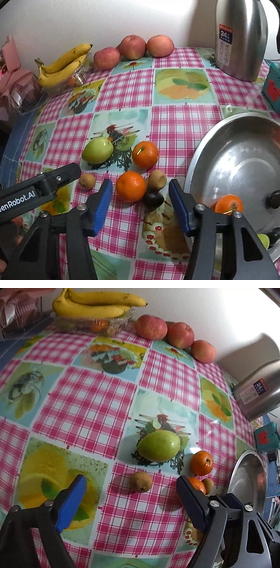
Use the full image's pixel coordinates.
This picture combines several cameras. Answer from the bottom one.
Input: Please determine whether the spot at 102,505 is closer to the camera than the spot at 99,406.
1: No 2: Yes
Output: 2
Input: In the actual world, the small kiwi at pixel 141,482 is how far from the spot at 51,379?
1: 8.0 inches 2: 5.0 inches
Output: 1
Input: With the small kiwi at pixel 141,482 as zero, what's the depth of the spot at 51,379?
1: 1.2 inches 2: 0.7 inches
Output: 1
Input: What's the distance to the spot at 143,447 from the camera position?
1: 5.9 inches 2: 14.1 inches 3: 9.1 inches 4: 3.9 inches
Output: 1
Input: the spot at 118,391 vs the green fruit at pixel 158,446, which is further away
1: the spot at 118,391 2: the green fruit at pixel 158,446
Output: 1
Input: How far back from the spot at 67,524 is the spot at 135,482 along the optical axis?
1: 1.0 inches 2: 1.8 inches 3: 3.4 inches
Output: 3
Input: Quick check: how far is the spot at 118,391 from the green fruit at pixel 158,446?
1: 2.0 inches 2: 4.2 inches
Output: 2
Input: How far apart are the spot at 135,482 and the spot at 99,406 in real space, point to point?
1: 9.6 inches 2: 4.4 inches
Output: 2
